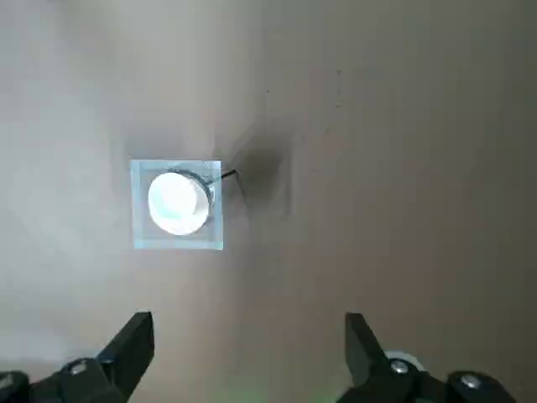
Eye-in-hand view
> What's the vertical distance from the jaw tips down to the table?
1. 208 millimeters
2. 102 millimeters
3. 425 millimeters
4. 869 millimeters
3
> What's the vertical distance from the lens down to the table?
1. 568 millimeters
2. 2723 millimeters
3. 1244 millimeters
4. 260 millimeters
1
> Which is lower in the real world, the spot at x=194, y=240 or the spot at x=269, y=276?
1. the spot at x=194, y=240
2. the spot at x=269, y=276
2
